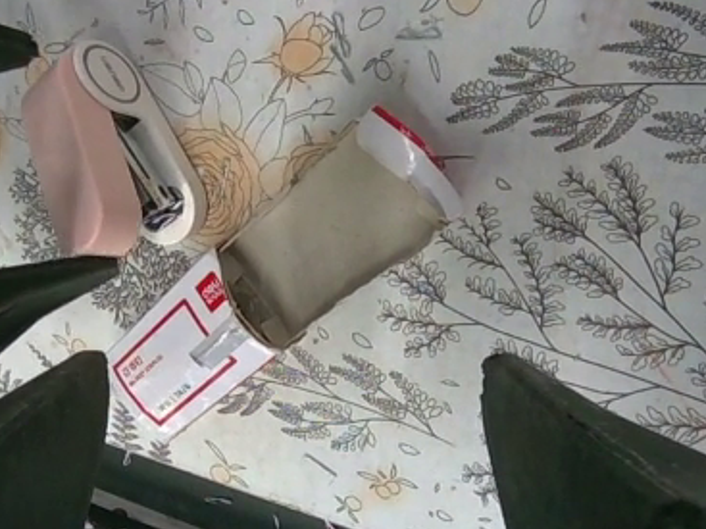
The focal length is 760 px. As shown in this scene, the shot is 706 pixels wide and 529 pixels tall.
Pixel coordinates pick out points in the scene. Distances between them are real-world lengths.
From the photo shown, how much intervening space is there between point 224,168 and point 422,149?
0.069m

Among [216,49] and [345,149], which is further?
[216,49]

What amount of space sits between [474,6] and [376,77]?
3.2 centimetres

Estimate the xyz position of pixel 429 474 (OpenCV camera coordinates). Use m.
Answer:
(0.023, 0.065, 0.233)

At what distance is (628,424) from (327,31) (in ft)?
0.470

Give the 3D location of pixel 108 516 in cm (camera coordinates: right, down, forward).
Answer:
(-10.2, 10.6, 30.6)

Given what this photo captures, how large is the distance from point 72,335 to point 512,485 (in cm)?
20.4

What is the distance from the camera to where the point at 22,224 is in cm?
27.8

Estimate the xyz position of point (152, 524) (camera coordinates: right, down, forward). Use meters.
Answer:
(-0.081, 0.106, 0.298)

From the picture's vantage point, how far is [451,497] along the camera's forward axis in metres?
0.232

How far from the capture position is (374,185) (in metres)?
0.210

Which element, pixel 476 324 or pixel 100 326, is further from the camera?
pixel 100 326

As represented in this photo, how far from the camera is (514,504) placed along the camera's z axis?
12.9 centimetres

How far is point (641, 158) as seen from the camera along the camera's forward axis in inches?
7.38

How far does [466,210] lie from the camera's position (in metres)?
0.208

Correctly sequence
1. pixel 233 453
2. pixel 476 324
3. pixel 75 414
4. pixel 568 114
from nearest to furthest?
pixel 75 414 < pixel 568 114 < pixel 476 324 < pixel 233 453

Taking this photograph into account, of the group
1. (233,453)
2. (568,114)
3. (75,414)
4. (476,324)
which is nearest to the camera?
(75,414)

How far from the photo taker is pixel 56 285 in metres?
0.202

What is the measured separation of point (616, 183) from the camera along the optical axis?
0.191 metres

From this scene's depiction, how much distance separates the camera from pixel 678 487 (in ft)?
0.272

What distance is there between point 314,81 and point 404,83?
0.027m

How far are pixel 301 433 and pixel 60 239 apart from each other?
99 mm
